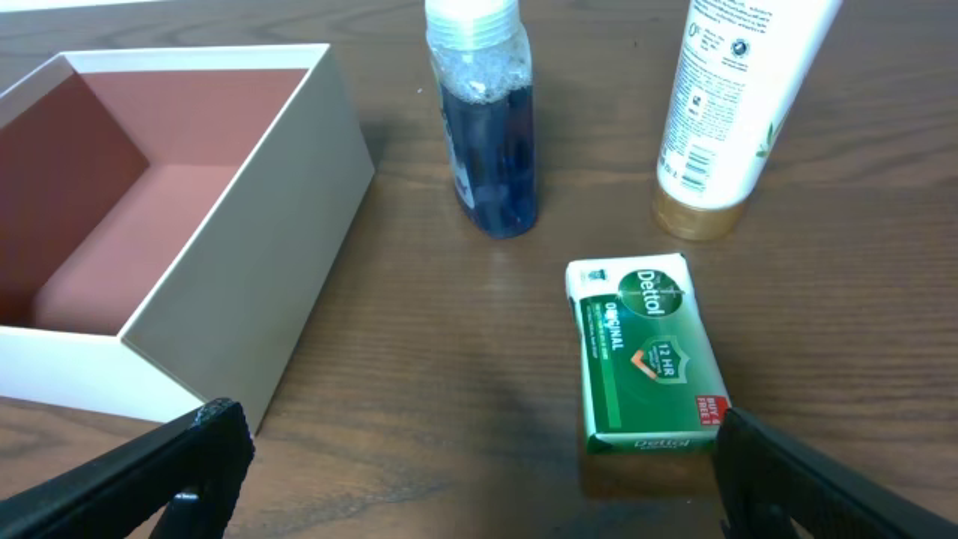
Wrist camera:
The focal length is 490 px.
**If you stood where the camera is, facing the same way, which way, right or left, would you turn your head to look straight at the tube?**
right

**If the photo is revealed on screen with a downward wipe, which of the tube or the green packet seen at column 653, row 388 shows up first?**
the tube

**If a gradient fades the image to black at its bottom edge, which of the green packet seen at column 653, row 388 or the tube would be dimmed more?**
the green packet

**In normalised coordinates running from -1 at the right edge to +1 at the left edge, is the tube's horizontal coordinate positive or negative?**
negative

